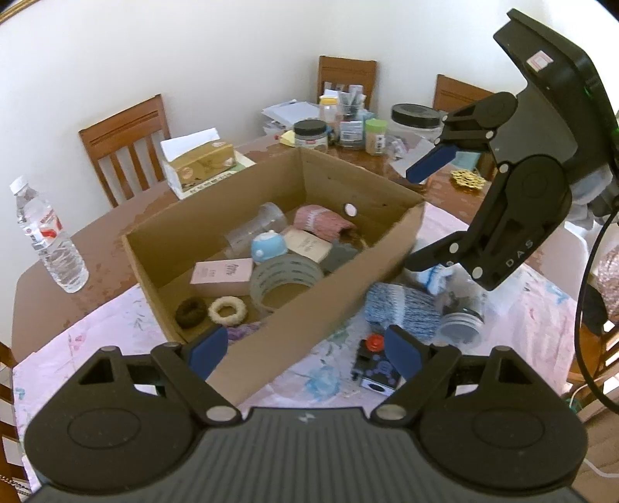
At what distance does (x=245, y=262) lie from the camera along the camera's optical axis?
0.356 meters

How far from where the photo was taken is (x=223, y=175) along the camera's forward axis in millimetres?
548

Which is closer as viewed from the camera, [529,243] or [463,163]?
[529,243]

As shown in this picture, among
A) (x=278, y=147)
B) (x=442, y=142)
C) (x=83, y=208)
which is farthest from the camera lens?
(x=83, y=208)

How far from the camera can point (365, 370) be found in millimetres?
251

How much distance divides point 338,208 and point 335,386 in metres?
0.264

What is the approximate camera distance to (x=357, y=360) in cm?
26.2

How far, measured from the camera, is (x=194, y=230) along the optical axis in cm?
36.6

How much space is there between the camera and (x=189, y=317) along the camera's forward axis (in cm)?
32.0

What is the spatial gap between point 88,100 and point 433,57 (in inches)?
56.08

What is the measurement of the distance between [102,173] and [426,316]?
1250 millimetres

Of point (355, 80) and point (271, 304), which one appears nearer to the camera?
point (271, 304)

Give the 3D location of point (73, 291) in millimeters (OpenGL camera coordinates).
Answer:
(-402, -54, -377)

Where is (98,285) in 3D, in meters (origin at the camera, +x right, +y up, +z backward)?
(-0.344, -0.042, -0.388)

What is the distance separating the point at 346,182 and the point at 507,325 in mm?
288

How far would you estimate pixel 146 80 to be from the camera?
2.930 ft

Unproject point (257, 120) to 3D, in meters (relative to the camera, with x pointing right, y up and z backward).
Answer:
(-0.251, 0.727, -1.361)

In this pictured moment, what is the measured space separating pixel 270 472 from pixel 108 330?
388mm

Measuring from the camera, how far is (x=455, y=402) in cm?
5.7

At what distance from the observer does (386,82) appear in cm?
115.4

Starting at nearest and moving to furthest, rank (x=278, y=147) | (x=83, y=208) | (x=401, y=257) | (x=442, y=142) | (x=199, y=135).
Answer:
1. (x=442, y=142)
2. (x=401, y=257)
3. (x=199, y=135)
4. (x=278, y=147)
5. (x=83, y=208)

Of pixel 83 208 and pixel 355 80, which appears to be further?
pixel 355 80

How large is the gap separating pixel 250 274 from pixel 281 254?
4.5cm
